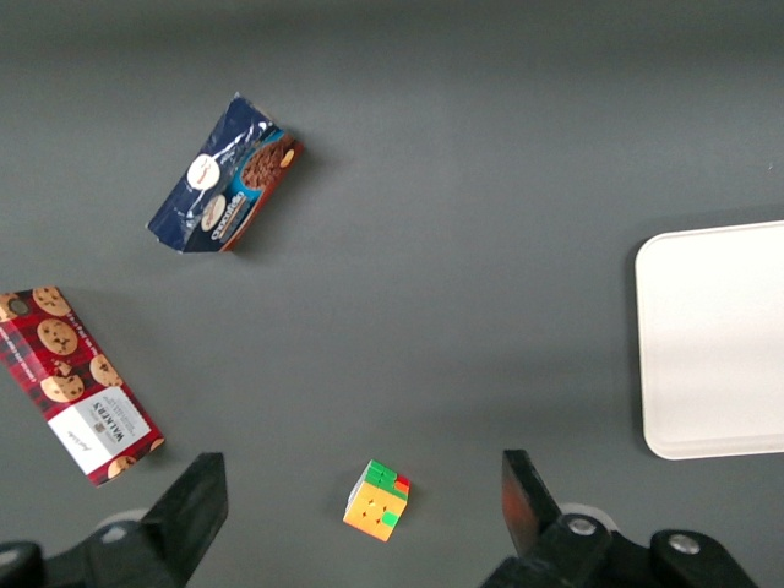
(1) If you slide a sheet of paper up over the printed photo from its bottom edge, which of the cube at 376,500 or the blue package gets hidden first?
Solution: The cube.
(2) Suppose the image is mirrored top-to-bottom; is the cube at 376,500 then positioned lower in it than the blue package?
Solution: No.
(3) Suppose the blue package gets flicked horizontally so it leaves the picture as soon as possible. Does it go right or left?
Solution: Left.
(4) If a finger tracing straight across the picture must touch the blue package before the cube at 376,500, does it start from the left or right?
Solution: Left.
